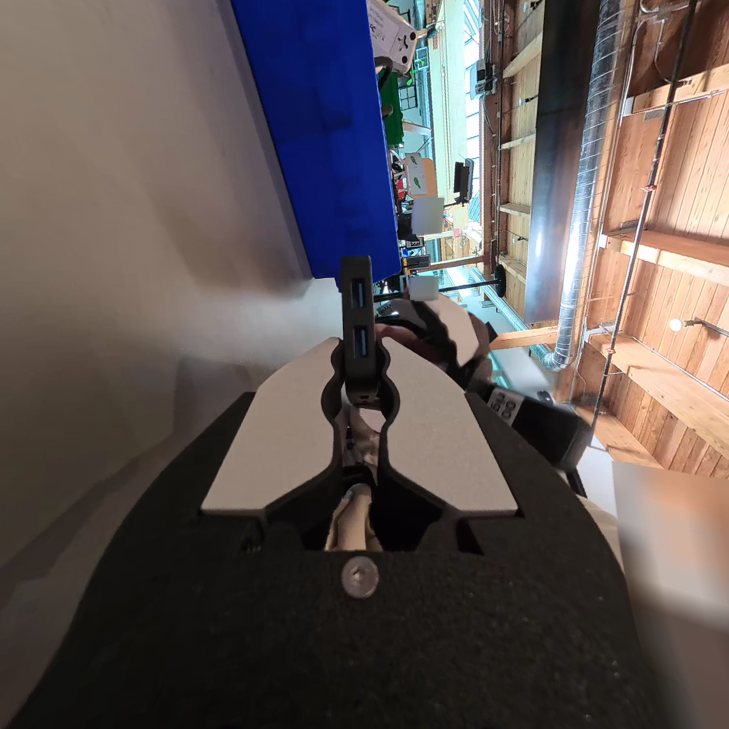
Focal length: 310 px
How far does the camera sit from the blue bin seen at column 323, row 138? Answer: That's 27.4 cm.
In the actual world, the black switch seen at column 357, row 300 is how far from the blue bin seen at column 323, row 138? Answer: They're about 23.0 cm apart.
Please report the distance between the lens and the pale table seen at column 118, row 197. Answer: It's about 12.1 cm away.
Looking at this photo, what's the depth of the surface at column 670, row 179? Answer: I'd say 303.8 cm.
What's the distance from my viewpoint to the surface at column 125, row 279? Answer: It's 11.9 cm away.
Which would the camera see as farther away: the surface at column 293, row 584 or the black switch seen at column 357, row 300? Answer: The black switch seen at column 357, row 300.
